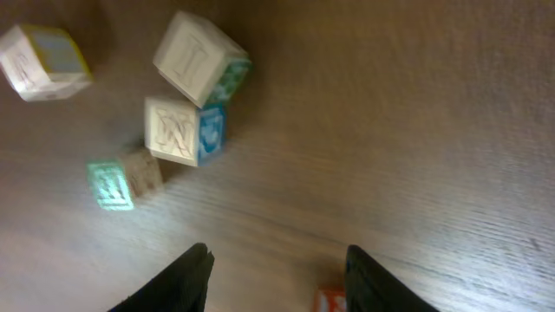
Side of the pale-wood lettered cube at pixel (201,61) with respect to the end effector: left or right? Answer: Left.
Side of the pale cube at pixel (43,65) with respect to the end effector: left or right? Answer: Left.
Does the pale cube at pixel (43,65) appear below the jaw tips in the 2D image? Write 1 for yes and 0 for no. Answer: 0.
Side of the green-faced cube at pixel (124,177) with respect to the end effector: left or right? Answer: Left.
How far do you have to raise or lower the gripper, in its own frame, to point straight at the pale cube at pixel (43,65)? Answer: Up by 51 mm.
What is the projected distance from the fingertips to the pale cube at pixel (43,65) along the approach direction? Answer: 99 mm.
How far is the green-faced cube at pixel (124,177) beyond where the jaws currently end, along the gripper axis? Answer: 76 mm.
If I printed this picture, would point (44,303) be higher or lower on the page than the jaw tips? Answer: Lower.
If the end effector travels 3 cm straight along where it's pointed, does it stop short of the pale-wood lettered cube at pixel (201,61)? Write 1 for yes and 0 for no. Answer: 1
